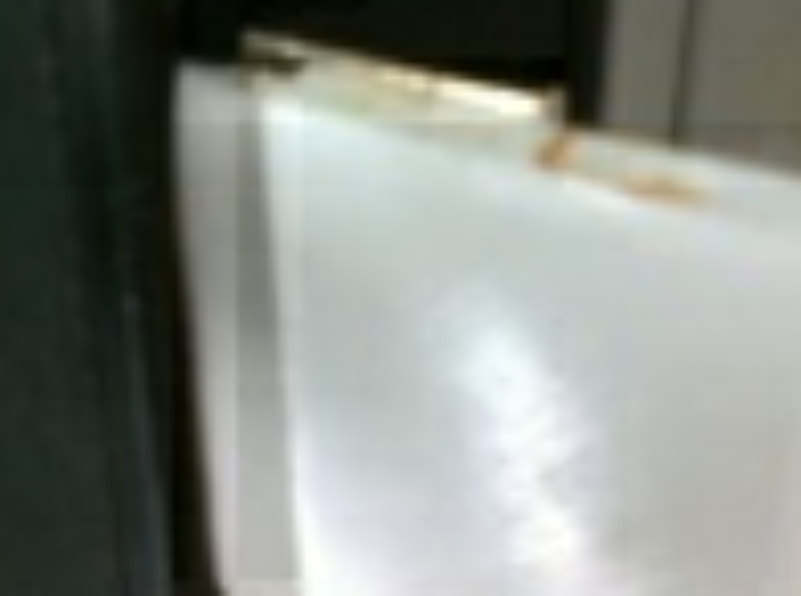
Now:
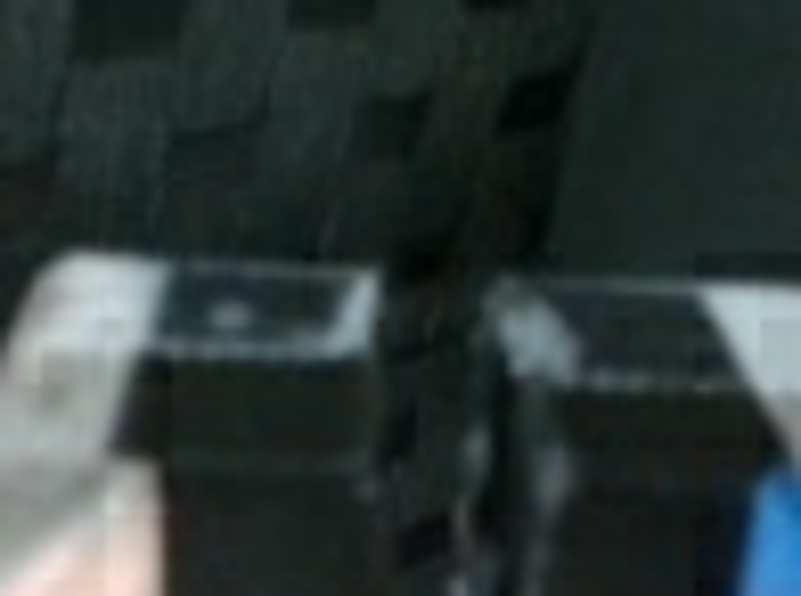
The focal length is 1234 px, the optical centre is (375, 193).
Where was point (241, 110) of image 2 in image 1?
out of view
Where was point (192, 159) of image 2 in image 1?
out of view
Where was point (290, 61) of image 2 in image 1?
out of view
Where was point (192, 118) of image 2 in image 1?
out of view
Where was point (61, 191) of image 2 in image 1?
out of view
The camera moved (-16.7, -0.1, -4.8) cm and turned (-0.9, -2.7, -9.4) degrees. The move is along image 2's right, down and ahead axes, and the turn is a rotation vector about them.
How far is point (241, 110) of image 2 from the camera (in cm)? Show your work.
Same point in image 1: out of view, so can't triangulate
Estimated depth ≈ 41.7 cm
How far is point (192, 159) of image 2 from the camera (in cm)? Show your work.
Same point in image 1: out of view, so can't triangulate
Estimated depth ≈ 41.8 cm
